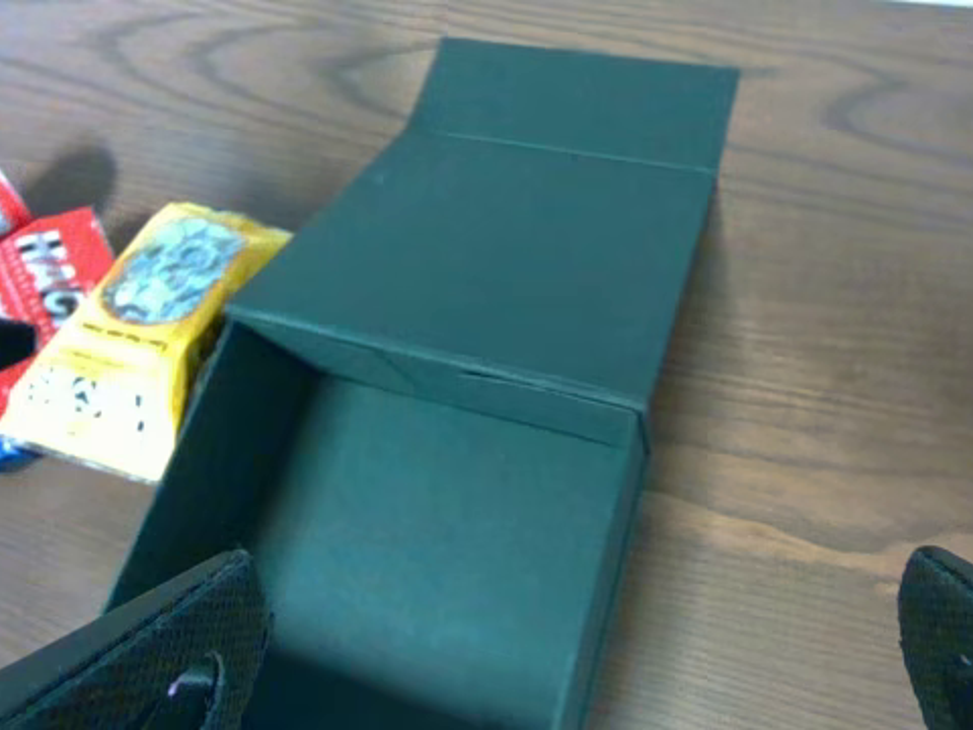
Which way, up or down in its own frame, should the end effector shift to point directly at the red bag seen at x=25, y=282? Down.
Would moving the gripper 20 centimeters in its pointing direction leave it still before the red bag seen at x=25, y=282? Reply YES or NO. YES.
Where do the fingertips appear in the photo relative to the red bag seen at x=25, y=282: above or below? Below.
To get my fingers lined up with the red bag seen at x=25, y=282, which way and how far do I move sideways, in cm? Left by 31.2 centimeters.
